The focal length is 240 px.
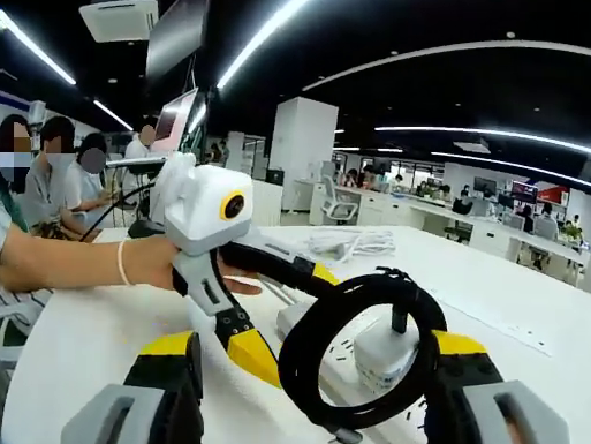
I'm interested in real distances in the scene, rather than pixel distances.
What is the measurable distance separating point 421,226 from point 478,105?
2.465 m

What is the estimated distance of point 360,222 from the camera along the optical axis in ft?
9.984

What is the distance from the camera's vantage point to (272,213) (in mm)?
2295

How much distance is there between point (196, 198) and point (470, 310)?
1.386ft

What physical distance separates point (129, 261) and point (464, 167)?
5750 mm

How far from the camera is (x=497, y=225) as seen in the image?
197.7 centimetres

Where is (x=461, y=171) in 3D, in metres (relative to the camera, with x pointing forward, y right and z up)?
(4.307, 3.560, 1.145)

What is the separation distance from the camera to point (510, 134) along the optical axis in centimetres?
288.3

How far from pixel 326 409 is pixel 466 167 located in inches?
225.56

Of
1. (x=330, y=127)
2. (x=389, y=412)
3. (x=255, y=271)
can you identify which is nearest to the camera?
(x=389, y=412)

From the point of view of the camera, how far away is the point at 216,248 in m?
0.223

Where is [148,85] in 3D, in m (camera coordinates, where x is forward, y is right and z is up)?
(0.861, -0.707, 0.643)

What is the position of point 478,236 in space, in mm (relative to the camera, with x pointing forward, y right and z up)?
(1714, 1618, -119)

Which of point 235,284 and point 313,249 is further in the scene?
point 313,249

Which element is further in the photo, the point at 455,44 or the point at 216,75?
the point at 216,75

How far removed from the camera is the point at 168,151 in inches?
29.14

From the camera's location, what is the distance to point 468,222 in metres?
1.921

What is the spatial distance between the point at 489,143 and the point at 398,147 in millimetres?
2204

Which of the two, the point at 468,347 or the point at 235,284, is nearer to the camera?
the point at 468,347

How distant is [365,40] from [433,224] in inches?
98.92

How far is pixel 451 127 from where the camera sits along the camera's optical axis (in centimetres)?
384.3

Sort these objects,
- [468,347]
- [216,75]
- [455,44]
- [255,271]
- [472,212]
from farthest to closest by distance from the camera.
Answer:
1. [216,75]
2. [472,212]
3. [455,44]
4. [255,271]
5. [468,347]

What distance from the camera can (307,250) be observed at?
0.542 meters
